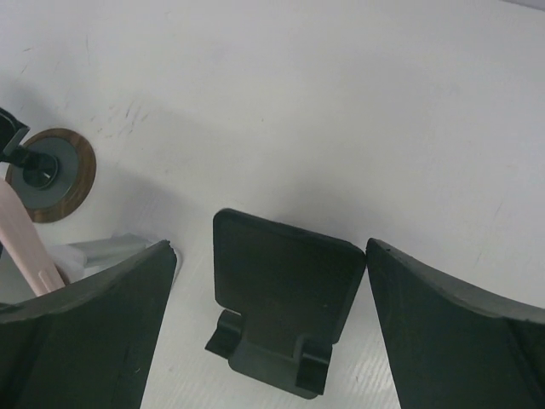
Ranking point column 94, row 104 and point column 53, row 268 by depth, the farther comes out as point column 94, row 104.
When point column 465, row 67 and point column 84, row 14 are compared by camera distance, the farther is point column 84, row 14.
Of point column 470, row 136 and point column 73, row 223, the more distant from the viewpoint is point column 73, row 223.
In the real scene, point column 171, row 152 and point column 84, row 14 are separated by 8.2 inches, point to point.
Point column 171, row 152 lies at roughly 11.9 inches from the camera.
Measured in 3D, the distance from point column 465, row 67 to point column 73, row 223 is 14.5 inches.
